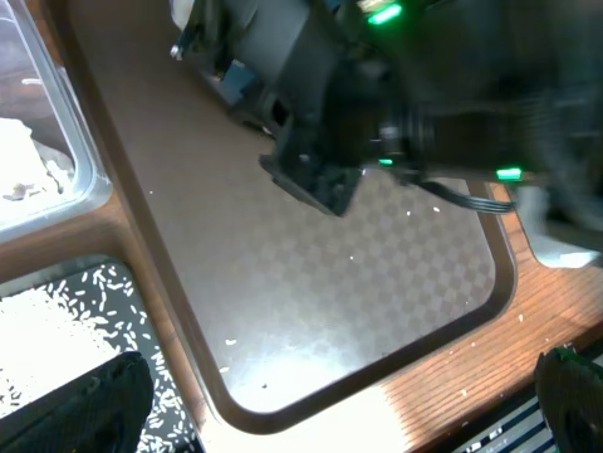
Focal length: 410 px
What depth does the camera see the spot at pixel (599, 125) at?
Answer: ~11.3 centimeters.
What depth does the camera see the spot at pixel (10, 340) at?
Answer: ~31.1 centimeters.
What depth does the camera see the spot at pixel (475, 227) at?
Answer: ~38.1 centimeters.
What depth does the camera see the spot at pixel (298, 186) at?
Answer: ~21.4 centimeters.
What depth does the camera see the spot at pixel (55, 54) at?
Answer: ~32.5 centimeters.
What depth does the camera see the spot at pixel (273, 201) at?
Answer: ~34.8 centimeters.
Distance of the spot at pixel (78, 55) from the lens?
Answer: ~32.8 centimeters.
